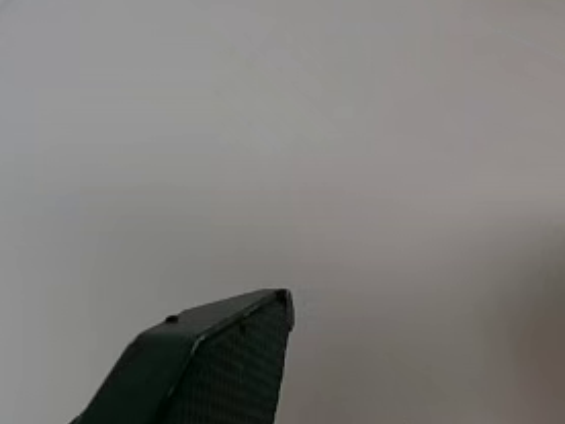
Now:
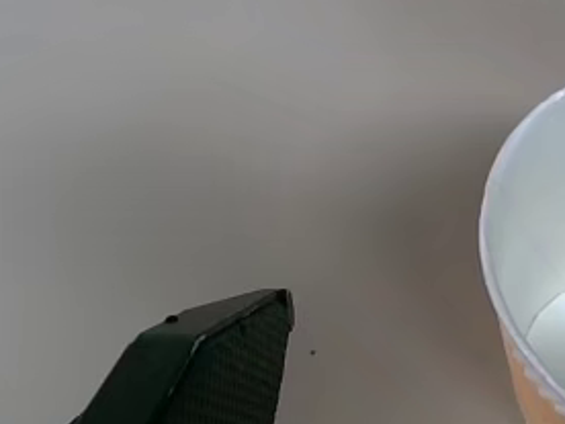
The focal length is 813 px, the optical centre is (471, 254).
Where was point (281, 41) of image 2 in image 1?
[393, 140]
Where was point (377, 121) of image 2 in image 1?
[477, 218]
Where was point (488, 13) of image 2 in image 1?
out of view
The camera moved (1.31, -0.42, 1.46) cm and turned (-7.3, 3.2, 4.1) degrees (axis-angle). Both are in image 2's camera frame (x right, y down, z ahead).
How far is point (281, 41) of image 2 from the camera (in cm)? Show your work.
Match in image 1: (393, 140)
Lens distortion: small
Without the rotation = (393, 140) rotated by (7.3, -3.2, -4.1) degrees = (332, 38)
Parallax in x = 332 - 281 = 51 px
Pixels from centre = 332 - 471 = -139 px
Depth = (focal length * move right - pixels from centre * move ahead) / parallax = (813 * 1.31 - (-139) * 1.46) / 51 = (1065.03 - (-202.94)) / 51 = 1267.97 / 51 = 24.9 cm
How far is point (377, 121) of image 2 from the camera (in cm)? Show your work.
Match in image 1: (477, 218)
Lens distortion: small
Without the rotation = (477, 218) rotated by (7.3, -3.2, -4.1) degrees = (425, 114)
Parallax in x = 425 - 377 = 48 px
Pixels from centre = 425 - 471 = -46 px
Depth = (focal length * move right - pixels from centre * move ahead) / parallax = (813 * 1.31 - (-46) * 1.46) / 48 = (1065.03 - (-67.16)) / 48 = 1132.19 / 48 = 23.6 cm
